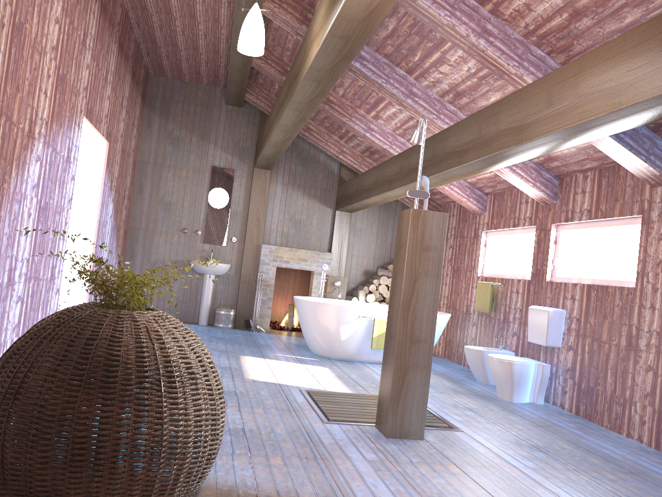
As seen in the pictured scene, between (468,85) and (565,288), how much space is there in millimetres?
2116

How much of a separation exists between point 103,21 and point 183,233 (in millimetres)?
3789

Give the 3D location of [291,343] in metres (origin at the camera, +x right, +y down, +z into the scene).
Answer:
(-0.53, 1.26, 7.58)

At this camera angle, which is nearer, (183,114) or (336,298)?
(336,298)

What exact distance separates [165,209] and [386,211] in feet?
11.5

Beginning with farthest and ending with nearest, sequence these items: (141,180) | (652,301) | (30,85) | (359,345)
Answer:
(141,180), (359,345), (652,301), (30,85)

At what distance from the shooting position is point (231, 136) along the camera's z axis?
29.1 ft

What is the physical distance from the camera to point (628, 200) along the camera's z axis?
15.6 feet

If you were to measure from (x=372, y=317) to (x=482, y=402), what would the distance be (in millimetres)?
1675

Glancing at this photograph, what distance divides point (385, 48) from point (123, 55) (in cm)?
319

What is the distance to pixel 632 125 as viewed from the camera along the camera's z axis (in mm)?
3086

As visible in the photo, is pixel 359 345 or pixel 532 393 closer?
pixel 532 393

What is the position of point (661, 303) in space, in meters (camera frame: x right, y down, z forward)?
(2.46, 0.41, 4.28)

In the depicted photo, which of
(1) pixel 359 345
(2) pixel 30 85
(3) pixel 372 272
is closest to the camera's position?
(2) pixel 30 85

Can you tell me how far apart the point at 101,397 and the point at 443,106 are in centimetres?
446

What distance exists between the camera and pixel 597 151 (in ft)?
16.2

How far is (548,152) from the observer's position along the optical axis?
12.7 feet

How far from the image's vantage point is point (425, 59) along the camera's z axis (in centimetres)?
507

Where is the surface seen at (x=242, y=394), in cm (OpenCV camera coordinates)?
(-68, 111, 438)

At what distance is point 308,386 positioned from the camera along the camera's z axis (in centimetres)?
499

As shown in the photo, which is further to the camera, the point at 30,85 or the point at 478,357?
the point at 478,357

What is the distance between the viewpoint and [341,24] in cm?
339

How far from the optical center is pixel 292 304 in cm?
931
